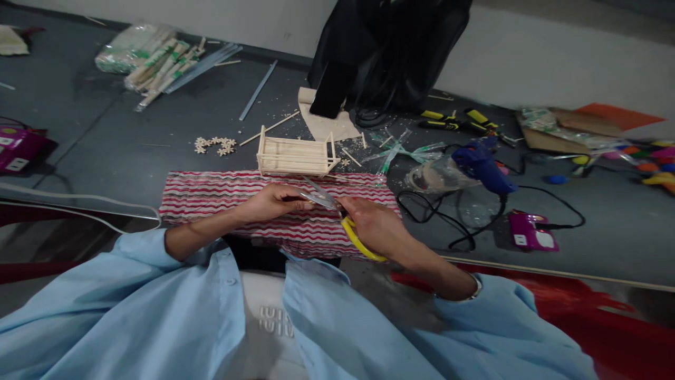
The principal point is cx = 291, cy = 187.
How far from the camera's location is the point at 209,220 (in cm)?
25.6

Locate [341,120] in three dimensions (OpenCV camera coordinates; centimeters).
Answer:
(12.5, -22.4, 41.7)

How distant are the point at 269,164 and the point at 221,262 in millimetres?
224

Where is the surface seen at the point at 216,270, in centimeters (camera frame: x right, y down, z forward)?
(-9.9, 14.2, 21.8)

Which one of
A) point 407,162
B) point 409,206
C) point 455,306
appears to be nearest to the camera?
point 455,306

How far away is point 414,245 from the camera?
0.230 metres

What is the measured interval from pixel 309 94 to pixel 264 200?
1.231 ft

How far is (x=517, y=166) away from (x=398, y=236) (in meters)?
0.553

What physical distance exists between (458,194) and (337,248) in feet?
1.140

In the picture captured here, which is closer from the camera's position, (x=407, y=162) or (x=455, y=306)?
(x=455, y=306)

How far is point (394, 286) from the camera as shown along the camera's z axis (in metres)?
0.992

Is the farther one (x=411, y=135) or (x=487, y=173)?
(x=411, y=135)

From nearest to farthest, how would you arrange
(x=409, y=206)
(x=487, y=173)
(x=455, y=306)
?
(x=455, y=306) < (x=487, y=173) < (x=409, y=206)

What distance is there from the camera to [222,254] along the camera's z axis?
27.4 cm

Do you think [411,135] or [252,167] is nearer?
[252,167]

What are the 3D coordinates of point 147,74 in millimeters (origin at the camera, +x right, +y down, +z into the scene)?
(-318, -334, 369)

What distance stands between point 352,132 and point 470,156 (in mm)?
232

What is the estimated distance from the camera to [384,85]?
15.13 inches

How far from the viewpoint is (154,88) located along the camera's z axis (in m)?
0.373

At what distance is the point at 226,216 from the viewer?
0.836ft

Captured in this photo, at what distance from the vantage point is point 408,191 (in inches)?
14.61

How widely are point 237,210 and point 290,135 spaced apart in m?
0.258

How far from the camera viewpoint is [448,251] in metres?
0.344
